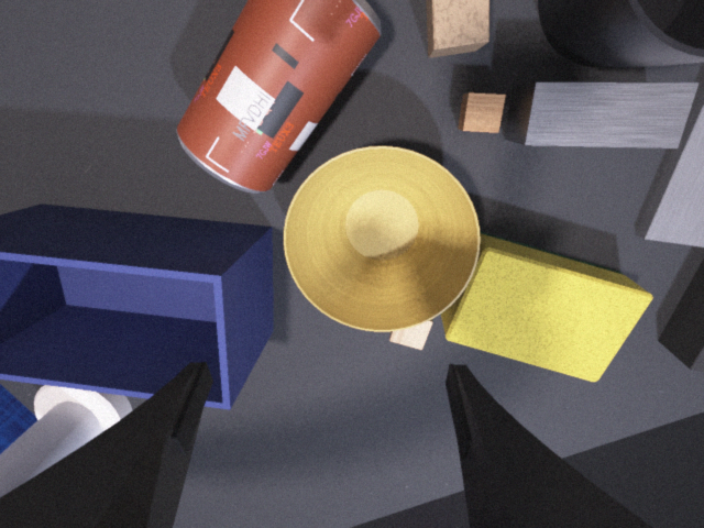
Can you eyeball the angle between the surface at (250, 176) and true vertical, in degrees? 46°
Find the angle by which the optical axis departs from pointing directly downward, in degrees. 23°
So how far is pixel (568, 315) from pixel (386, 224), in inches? 5.4 in
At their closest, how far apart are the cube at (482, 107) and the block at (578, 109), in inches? 0.4 in
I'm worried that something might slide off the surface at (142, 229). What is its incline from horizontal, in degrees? 90°
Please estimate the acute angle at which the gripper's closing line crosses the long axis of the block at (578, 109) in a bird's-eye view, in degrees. 1°
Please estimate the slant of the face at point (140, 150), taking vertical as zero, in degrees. 90°
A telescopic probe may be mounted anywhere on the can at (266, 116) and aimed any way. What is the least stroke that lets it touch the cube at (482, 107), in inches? 2.4 in
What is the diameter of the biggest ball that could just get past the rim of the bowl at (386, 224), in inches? 4.7 in
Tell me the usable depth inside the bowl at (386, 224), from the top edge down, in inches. 1.9 in
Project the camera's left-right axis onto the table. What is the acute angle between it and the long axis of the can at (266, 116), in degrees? 51°
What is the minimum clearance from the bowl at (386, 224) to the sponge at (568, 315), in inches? 0.4 in
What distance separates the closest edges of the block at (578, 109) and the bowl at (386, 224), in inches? 1.6 in
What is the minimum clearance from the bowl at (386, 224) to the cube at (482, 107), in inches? 1.3 in
